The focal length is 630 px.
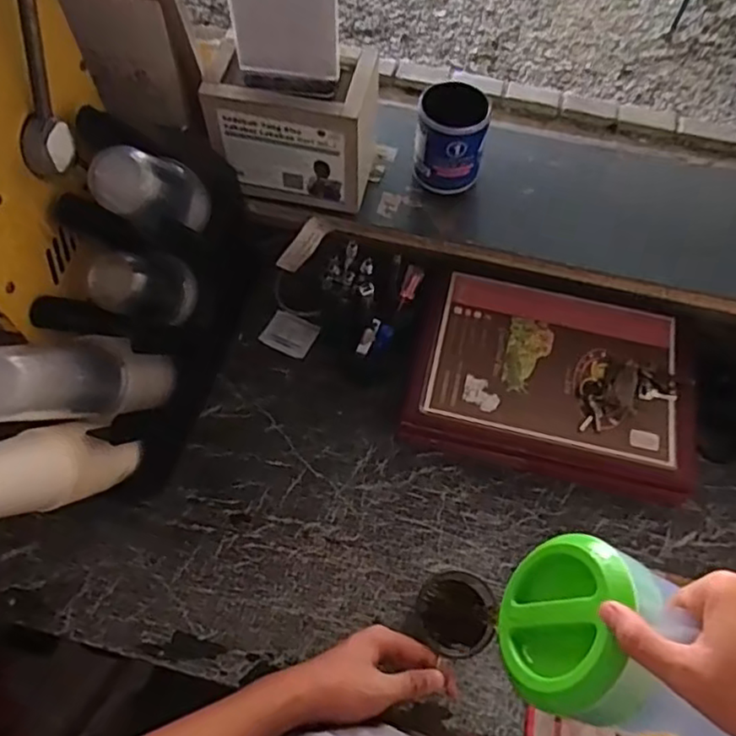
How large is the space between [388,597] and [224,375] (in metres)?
0.348

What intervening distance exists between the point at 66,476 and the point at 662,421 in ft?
2.147

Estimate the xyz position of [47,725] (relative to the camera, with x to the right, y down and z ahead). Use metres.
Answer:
(-0.602, 0.672, 1.192)

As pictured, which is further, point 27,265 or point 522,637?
point 27,265

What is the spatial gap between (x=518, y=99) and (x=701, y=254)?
6.632 feet

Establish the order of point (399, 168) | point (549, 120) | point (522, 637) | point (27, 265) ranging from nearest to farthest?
point (522, 637), point (27, 265), point (399, 168), point (549, 120)

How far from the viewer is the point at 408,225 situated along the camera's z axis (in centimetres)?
76.9

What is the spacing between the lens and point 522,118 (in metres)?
2.500

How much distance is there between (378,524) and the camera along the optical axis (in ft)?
2.467

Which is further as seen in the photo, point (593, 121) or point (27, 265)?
point (593, 121)

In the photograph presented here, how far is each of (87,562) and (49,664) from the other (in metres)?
0.693

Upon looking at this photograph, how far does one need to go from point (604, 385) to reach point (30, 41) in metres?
0.679

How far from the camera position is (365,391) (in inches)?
32.27

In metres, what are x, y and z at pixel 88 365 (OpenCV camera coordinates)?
(-0.280, -0.002, 0.635)

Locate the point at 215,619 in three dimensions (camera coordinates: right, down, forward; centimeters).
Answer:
(-16.8, 27.7, 70.1)

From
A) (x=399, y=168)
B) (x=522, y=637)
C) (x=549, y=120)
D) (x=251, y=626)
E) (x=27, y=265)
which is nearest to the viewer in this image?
(x=522, y=637)

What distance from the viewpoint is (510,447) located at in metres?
0.770

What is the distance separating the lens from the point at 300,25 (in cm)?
61.5

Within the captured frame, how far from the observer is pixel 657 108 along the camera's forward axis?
2.526m

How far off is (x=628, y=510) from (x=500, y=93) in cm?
213.8

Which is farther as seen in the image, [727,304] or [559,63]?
[559,63]

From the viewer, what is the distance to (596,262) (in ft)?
2.384

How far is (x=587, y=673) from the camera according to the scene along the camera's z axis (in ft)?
1.407
